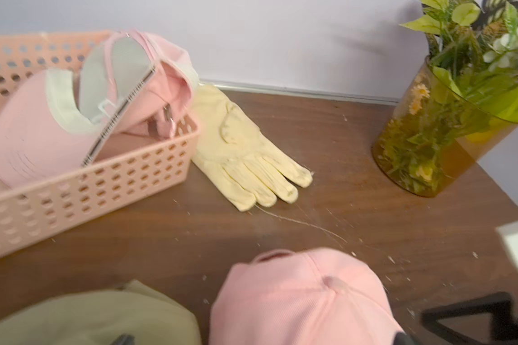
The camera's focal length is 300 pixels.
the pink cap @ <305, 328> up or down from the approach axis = down
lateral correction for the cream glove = left
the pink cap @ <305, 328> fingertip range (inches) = 4
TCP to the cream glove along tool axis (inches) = 12
